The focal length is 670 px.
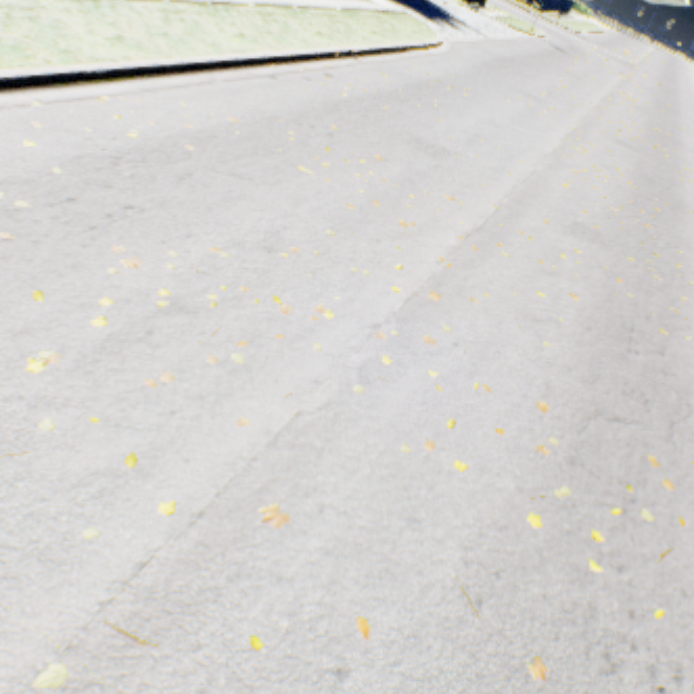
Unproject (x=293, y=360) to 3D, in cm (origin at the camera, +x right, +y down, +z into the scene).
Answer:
(-35, 6, 494)

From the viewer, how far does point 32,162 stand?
5.81 meters

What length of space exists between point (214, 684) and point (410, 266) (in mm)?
4209

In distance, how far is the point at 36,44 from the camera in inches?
292

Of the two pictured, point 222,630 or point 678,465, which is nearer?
point 222,630

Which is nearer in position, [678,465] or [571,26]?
[678,465]

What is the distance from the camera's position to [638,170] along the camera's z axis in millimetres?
13820

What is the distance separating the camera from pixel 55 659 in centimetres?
311

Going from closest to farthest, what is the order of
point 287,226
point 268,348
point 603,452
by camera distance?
point 268,348, point 603,452, point 287,226

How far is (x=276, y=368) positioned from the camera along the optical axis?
15.8 feet

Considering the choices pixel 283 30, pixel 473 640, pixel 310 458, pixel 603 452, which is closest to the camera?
pixel 473 640

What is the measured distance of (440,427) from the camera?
491 cm

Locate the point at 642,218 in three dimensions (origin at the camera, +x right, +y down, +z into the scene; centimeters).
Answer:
(518, -222, 1091)

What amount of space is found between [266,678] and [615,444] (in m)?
3.39

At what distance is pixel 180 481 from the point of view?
3.89 meters

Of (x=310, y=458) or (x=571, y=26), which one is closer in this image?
(x=310, y=458)

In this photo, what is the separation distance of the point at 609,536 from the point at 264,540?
236 centimetres

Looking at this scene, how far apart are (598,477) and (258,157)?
15.8 ft

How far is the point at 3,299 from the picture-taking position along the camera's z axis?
4.49 metres

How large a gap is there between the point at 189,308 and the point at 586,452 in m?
3.19

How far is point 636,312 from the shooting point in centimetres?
766

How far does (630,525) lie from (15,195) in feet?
16.9

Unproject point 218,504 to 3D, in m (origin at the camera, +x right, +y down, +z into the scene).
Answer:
(-0.64, 0.78, 3.86)
